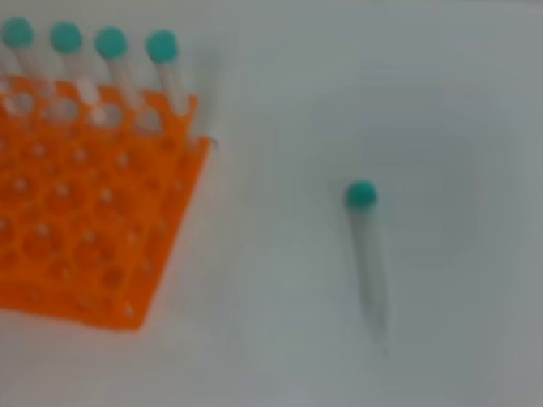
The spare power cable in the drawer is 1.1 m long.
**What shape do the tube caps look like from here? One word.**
Round

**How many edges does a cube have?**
12 edges

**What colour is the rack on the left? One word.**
Orange

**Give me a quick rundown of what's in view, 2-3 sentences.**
An orange rack with rows of holes sits at the left, with four teal-capped clear tubes along its top edge. Another tube of the same kind lies by itself on the pale surface to the right. The image is quite blurry.

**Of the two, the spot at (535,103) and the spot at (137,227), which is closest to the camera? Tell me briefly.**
The spot at (137,227) is closest.

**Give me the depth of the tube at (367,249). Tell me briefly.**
I'd estimate 0.548 m.

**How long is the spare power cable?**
1.1 m

